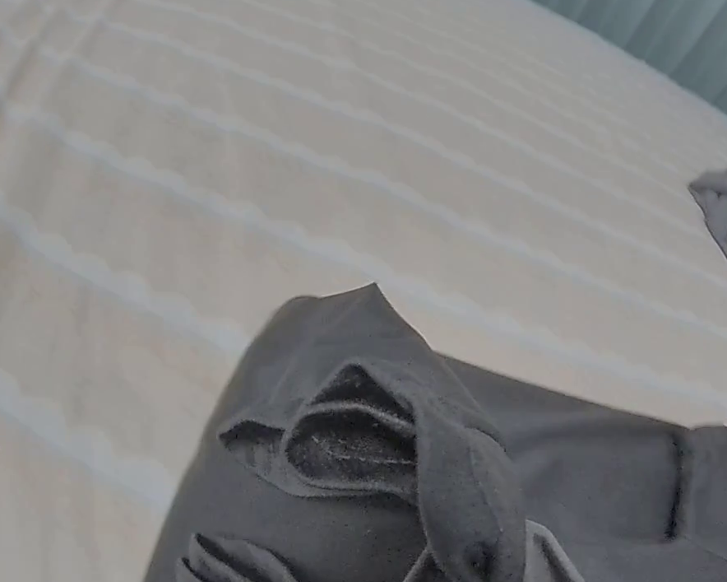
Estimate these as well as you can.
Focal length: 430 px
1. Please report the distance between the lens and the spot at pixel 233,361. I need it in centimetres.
20.6 cm
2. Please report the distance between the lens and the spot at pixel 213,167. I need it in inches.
11.2 in
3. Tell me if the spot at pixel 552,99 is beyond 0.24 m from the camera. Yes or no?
yes
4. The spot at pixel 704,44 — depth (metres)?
1.015 m
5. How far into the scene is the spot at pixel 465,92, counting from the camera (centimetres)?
44.0 cm
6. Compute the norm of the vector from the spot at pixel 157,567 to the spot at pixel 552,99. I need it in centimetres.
60.5 cm
